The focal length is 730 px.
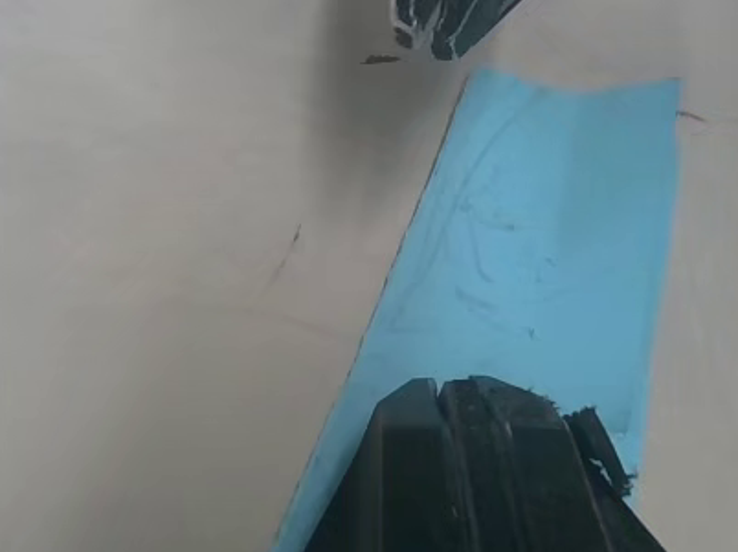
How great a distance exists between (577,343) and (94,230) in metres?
0.08

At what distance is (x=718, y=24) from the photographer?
0.512 feet

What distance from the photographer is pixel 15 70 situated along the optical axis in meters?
0.14

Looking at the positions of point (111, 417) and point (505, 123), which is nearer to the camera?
point (111, 417)

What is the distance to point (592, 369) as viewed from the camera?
0.351 ft

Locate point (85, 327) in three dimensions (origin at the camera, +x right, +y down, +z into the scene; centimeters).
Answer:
(-4.2, 0.8, 10.9)

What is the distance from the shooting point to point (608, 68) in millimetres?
146

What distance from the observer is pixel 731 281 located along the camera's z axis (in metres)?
0.12

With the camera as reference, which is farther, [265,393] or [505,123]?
[505,123]

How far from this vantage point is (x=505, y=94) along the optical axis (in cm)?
13.9

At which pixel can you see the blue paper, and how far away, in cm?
[555, 248], 11.9 cm

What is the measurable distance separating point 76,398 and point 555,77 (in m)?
0.10

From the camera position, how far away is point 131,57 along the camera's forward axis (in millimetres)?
140

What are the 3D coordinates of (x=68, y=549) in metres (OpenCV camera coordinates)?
(-0.039, 0.035, 0.092)

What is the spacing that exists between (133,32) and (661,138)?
0.10 metres

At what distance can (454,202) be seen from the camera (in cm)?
12.4
